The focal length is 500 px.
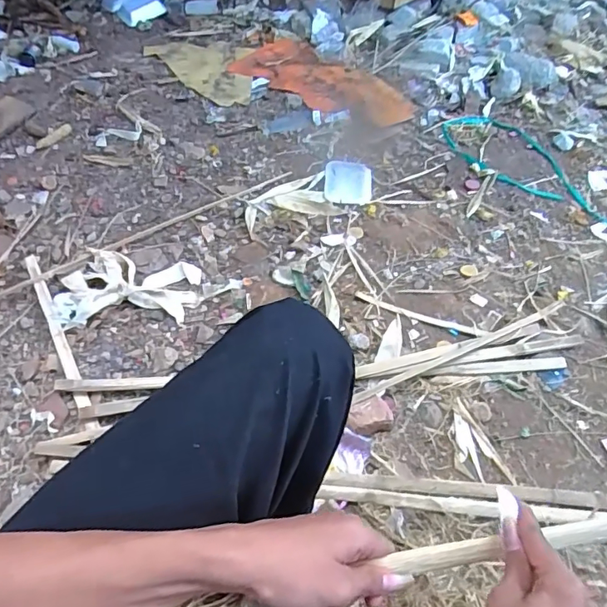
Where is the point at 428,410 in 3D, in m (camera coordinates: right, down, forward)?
(0.234, 0.200, 0.934)

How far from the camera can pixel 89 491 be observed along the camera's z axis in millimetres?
359

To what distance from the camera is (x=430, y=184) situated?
52.03 inches

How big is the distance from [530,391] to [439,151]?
757mm

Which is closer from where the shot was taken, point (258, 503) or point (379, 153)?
point (258, 503)

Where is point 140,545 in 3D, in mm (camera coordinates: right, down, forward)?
(-108, 160, 330)

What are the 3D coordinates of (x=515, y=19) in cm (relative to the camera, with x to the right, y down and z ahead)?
(72.0, -96.3, 169.1)

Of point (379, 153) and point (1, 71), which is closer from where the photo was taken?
point (379, 153)

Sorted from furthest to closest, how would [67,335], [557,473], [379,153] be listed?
[379,153]
[67,335]
[557,473]

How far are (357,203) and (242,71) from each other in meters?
0.744

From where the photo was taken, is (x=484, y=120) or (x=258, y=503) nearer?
(x=258, y=503)

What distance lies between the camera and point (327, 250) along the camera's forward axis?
3.894ft

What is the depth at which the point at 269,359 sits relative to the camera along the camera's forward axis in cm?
36.7

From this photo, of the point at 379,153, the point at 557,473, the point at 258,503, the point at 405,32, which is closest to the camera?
the point at 258,503

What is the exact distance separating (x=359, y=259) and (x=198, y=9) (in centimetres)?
142.7

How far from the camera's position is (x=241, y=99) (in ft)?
5.236

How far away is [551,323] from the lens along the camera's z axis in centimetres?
102.0

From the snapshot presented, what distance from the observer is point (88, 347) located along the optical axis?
3.413 feet

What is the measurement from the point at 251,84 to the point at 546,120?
0.917m

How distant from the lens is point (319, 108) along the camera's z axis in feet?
5.065

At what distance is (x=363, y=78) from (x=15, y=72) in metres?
1.178

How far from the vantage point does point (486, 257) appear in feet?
3.826

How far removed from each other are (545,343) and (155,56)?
5.086 feet
